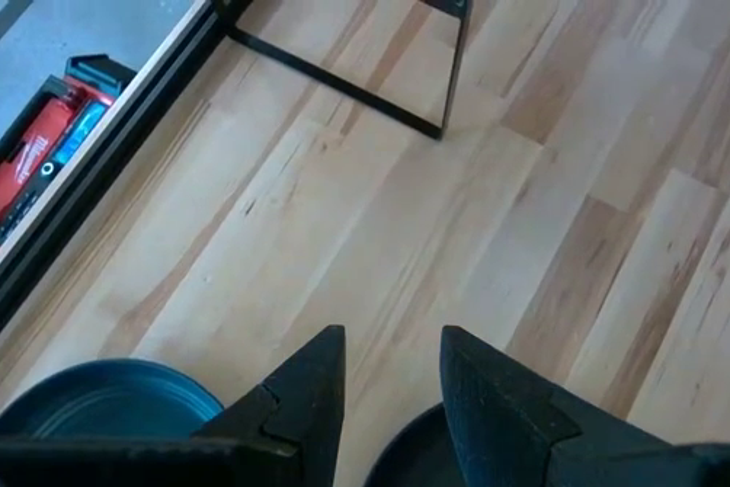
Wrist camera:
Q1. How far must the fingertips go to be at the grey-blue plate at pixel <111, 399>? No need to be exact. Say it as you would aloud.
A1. two hundred seventy-nine millimetres

